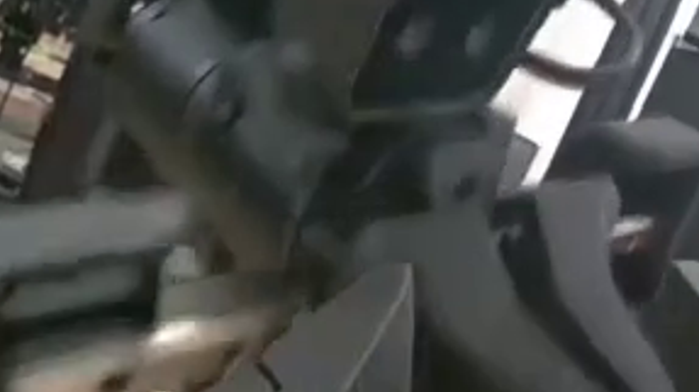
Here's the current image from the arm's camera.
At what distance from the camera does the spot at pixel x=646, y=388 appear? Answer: 13.9 centimeters
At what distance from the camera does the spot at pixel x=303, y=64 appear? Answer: 16.8 centimeters
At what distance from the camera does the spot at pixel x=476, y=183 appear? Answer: 17.1 centimeters
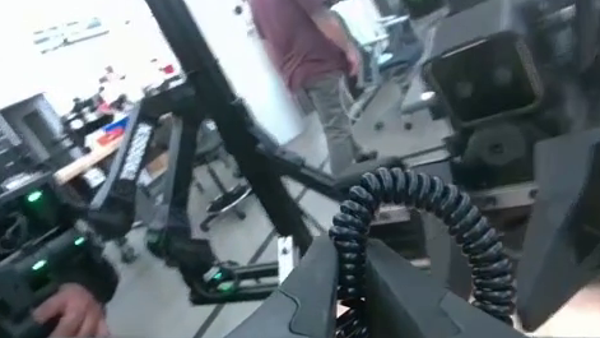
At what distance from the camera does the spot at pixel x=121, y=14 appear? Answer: 484.8 centimeters
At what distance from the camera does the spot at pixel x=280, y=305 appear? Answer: 6.8 centimeters
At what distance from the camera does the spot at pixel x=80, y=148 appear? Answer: 387.3 centimeters
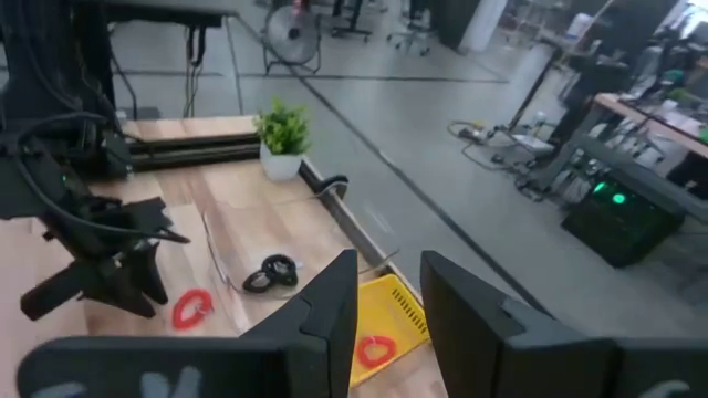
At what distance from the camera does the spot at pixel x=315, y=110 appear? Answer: 308.0 centimeters
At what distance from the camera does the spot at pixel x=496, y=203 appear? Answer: 265.6 centimeters
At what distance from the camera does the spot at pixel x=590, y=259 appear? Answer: 241.0 centimeters
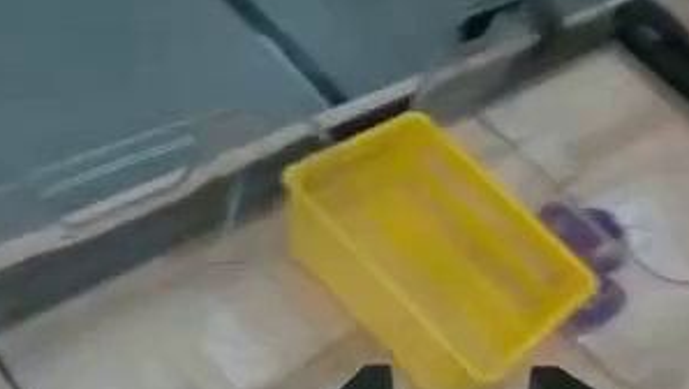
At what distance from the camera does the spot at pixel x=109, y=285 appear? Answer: 39.0 centimeters
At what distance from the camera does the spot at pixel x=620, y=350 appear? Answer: 45.8 centimeters
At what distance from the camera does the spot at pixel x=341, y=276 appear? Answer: 40.9 centimeters
